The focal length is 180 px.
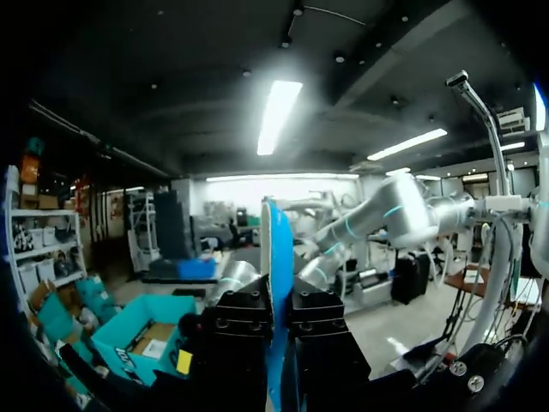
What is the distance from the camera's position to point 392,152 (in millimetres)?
3540

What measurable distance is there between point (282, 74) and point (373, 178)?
456.0 centimetres

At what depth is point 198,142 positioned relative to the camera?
3.492m

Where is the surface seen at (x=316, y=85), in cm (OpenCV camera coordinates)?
(52.4, -177.0, 207.5)

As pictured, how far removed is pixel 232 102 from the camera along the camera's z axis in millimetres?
2375

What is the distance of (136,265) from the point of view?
10.737ft

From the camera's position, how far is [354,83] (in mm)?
1662

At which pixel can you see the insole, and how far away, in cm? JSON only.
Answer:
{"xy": [276, 249], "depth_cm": 9.8}

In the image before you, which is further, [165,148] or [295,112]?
[165,148]

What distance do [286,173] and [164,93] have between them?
3.624 meters

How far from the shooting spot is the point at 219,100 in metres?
2.283

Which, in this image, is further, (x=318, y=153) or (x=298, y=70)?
(x=318, y=153)

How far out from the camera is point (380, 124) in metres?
2.894

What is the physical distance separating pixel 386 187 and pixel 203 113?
3063 mm

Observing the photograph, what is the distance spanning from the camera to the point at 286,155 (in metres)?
4.613

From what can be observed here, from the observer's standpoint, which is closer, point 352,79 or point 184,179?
point 352,79

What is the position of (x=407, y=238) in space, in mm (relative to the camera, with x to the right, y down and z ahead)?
(286, 61, 333)

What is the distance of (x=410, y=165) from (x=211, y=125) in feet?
19.147
